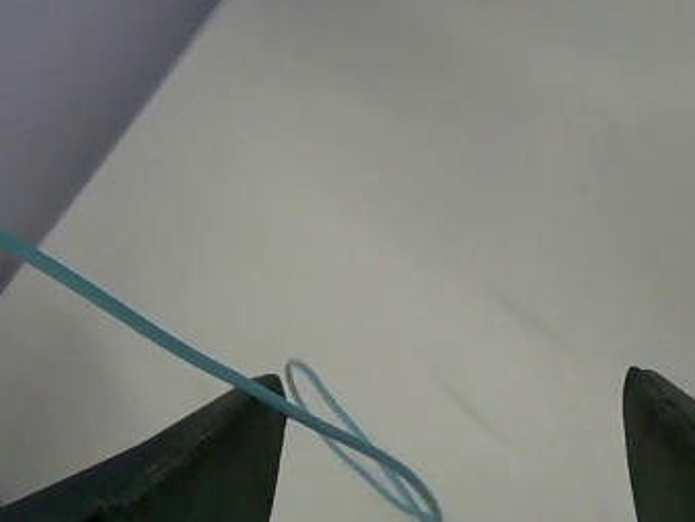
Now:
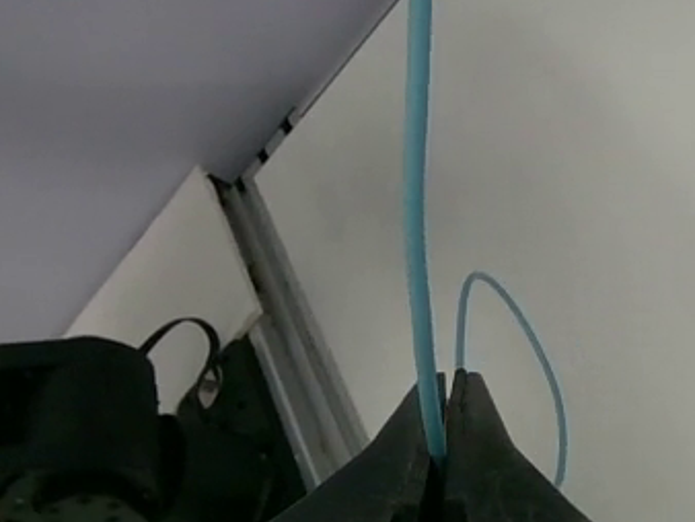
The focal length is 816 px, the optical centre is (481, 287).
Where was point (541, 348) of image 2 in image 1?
hidden
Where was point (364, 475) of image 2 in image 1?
on the gripper
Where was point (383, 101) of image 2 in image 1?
[69, 287]
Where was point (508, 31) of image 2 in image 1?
[174, 220]
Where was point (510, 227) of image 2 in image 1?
[176, 403]
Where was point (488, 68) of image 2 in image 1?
[157, 255]
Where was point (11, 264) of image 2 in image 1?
out of view
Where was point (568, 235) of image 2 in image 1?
hidden
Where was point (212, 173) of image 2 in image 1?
out of view
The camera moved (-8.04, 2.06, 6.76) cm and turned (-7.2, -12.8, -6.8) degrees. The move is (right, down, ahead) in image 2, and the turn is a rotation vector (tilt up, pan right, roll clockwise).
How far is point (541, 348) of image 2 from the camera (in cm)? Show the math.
In image 1: hidden, so can't triangulate
Depth ≈ 35.9 cm
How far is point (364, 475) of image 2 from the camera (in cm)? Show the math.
In image 1: it moves with the camera, so can't triangulate
Depth ≈ 9.6 cm
